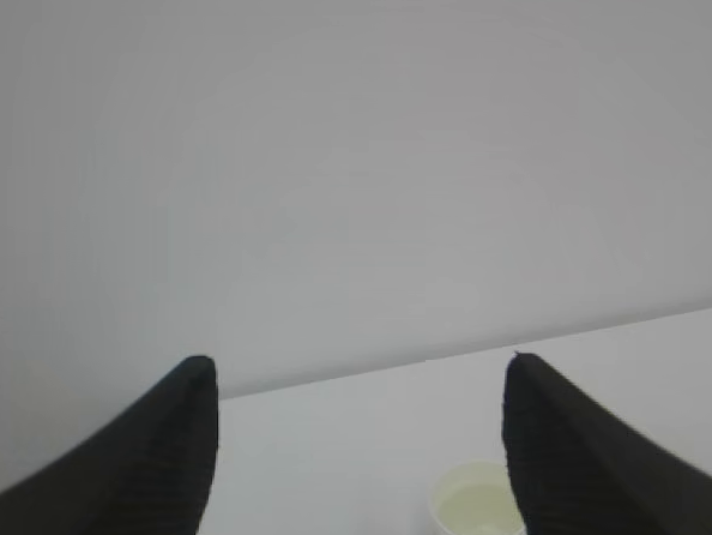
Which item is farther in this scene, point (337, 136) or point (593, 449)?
point (337, 136)

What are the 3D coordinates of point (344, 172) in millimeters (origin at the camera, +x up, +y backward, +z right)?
(97, -595, -12)

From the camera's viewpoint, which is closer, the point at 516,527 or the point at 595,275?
the point at 516,527

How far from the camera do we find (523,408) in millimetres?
109

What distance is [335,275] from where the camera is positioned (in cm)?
65.5

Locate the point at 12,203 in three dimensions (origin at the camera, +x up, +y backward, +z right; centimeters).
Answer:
(6.4, -58.8, -34.3)

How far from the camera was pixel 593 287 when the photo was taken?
2.262 ft

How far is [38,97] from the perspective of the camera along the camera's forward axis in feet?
1.776

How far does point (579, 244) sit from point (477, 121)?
0.624ft

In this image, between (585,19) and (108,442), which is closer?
(108,442)

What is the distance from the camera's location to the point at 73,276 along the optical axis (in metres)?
0.633

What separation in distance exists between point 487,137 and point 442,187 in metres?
0.067

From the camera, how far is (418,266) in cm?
65.7

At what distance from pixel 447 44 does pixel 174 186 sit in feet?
0.983

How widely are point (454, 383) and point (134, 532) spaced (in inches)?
23.82

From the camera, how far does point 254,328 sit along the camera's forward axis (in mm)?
683

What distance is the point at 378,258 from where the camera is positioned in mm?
648
